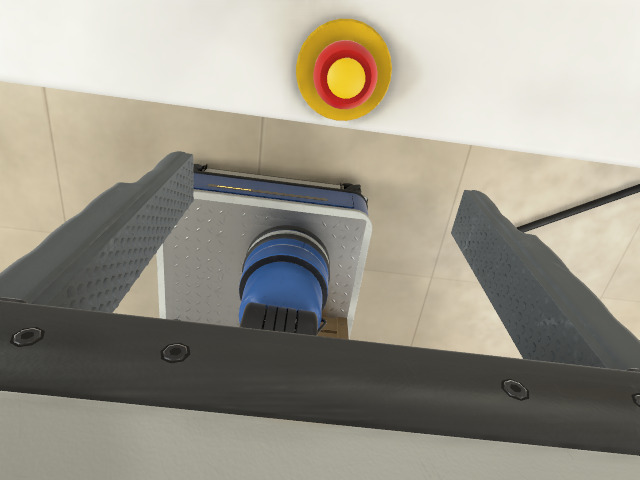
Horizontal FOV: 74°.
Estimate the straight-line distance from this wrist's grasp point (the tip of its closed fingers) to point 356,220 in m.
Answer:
0.847

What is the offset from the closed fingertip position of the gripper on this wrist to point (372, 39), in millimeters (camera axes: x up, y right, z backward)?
(158, 43, -175)

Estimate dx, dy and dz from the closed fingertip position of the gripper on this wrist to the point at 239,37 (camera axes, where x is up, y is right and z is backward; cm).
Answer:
(16.6, -7.8, -18.9)

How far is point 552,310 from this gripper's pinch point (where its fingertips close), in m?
0.113

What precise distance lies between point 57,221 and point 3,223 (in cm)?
17.5

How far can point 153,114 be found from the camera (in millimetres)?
1198

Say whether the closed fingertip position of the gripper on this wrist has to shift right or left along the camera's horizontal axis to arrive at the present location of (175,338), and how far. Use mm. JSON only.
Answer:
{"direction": "left", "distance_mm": 29}

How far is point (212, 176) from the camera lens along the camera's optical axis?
1.128m

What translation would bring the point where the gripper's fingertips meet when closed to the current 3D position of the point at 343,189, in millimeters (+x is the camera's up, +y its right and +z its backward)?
(115, 60, -953)

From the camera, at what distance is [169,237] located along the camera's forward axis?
107.4 centimetres

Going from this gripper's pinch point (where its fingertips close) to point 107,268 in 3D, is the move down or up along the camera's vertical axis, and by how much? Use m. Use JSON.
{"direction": "down", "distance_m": 0.030}

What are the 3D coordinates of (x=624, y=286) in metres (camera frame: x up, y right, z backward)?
(-0.158, 1.034, -1.451)

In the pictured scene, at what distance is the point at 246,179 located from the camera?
113.9cm

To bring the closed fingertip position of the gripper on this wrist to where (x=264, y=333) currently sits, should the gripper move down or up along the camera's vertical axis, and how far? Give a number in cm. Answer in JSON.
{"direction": "down", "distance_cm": 3.9}

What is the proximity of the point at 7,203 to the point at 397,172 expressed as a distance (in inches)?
47.42

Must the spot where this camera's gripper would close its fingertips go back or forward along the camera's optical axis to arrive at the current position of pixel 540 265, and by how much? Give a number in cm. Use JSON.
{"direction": "back", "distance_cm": 6.5}

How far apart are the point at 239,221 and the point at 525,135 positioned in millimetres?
741

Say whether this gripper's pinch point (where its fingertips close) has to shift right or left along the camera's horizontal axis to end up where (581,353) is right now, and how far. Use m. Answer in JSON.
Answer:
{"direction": "right", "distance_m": 0.063}

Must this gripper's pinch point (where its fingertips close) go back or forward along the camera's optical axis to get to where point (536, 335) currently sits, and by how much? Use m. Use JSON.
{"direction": "back", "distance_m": 0.078}

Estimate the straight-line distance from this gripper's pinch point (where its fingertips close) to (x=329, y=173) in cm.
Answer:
108.2
